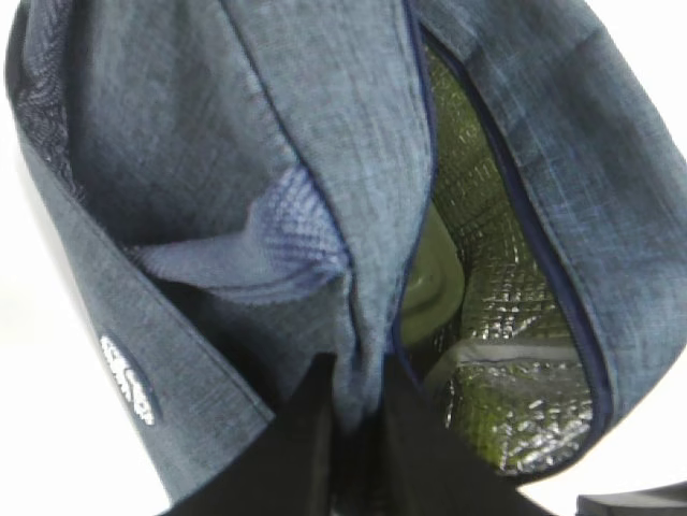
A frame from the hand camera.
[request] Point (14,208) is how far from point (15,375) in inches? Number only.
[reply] 3.4
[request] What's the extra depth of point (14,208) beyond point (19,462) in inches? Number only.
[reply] 1.6
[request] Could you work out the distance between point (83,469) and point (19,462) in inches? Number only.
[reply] 1.1
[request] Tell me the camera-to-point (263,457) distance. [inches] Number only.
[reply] 2.9
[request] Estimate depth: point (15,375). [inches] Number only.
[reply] 9.9
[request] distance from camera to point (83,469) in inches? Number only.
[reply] 9.7
